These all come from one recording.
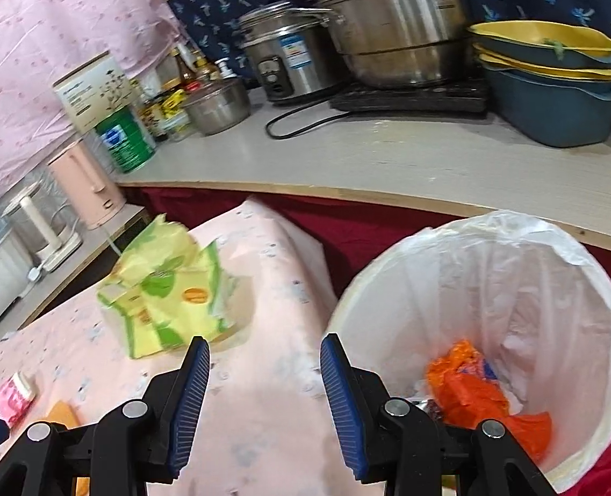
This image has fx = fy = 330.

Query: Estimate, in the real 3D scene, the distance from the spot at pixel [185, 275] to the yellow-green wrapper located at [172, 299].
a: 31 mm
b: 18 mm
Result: a
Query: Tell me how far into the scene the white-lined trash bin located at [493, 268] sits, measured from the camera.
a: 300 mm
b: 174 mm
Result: a
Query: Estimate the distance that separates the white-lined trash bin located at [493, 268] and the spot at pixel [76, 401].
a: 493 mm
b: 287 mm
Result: a
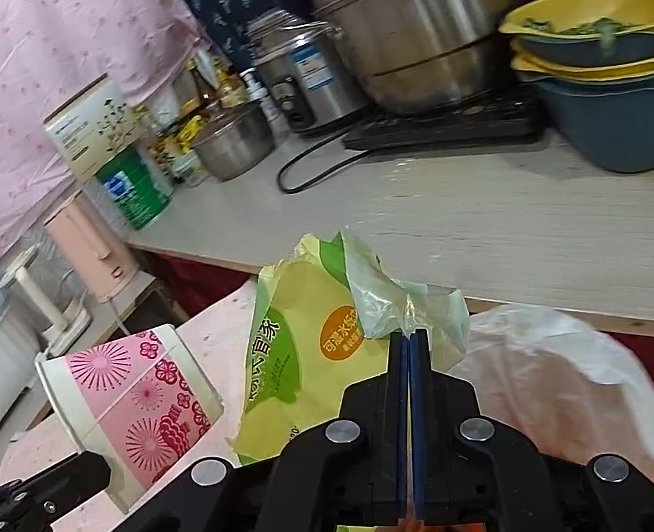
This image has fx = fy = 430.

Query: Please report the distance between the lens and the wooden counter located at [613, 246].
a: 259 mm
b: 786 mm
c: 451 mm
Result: a
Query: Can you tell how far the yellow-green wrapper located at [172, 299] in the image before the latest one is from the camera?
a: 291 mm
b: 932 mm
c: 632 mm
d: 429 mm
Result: a
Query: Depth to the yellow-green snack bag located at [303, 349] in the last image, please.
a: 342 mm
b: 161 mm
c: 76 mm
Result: b
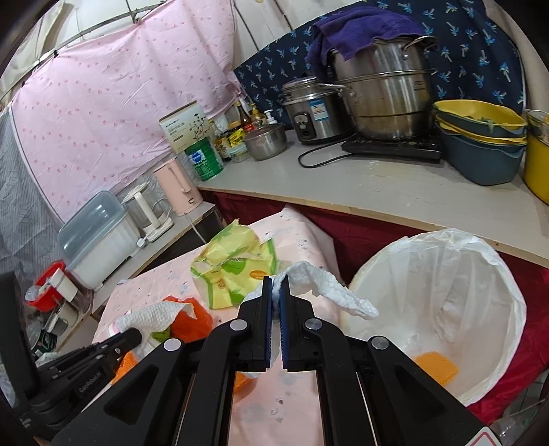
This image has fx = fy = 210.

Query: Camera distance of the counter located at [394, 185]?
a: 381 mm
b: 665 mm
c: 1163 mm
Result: a
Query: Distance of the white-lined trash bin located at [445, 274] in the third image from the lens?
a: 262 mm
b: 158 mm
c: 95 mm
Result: a
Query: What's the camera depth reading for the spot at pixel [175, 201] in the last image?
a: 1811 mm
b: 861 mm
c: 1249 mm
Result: b
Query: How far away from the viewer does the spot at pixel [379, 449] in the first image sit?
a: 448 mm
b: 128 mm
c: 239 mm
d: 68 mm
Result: d
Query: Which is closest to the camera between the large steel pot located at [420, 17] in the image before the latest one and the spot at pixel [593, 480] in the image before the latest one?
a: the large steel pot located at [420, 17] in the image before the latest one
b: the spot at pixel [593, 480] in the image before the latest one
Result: b
